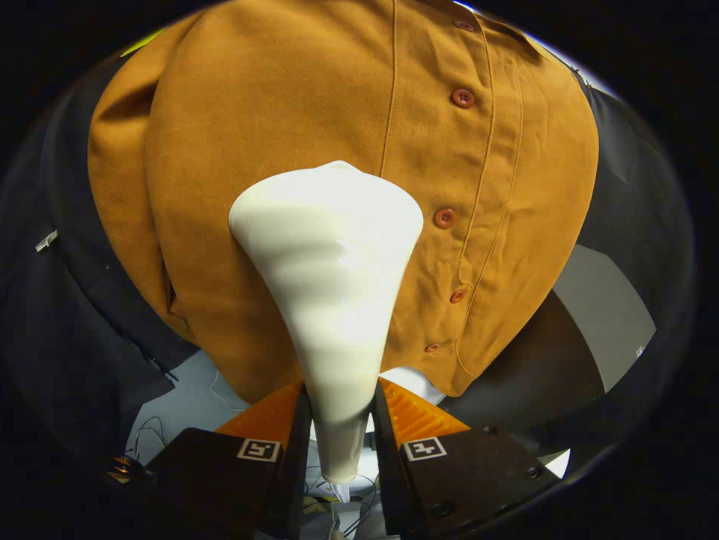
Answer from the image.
1. please estimate depth for the surface at x=252, y=342
Give it in millimeters. Return JSON.
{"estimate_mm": 164}
2. Estimate the camera's range to the mustard-brown button-up shirt @ x=278, y=135. Give it in millimeters. Return JSON.
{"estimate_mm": 96}
3. So how far away from us is the pale floor @ x=195, y=397 in this picture in millimeters? Return JSON.
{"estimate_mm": 822}
